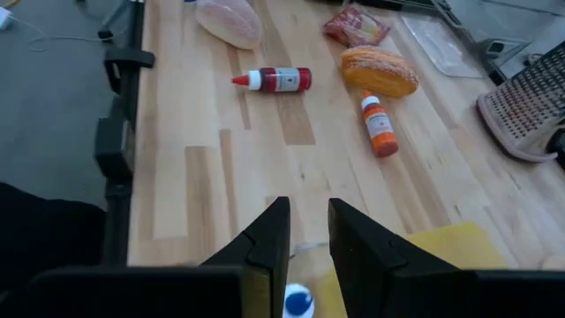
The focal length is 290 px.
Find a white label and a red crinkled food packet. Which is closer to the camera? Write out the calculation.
White label: pixel (287, 73), depth ≈ 42.1 cm
Red crinkled food packet: pixel (354, 27), depth ≈ 58.0 cm
Depths: 42.1 < 58.0
Closer: white label
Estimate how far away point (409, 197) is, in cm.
39.7
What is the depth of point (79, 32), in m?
1.530
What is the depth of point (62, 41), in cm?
146.3
